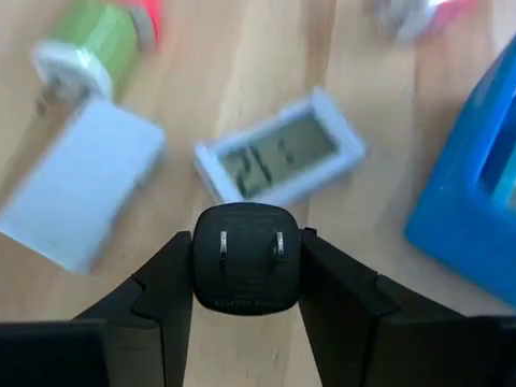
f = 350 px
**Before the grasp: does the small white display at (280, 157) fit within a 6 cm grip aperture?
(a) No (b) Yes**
(b)

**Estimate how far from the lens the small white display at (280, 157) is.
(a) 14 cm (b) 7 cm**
(a)

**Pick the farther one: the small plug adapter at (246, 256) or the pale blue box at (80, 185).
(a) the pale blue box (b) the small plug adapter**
(a)

